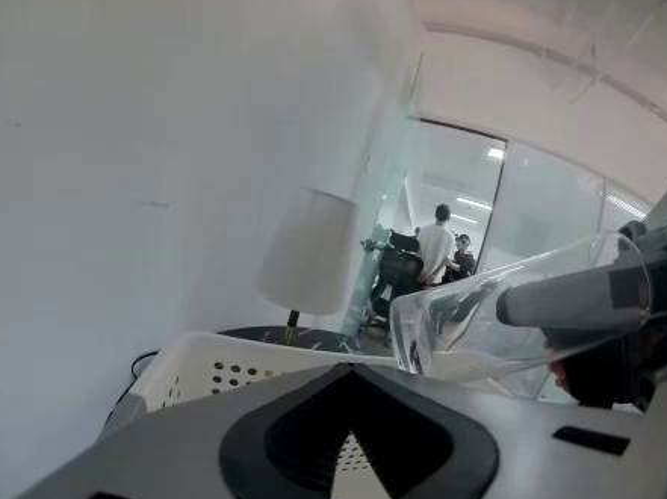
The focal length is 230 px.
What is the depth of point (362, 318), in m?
2.362
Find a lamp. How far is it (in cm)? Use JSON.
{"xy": [309, 256], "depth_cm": 31.3}
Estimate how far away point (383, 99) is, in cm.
111.6
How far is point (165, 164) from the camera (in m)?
0.302
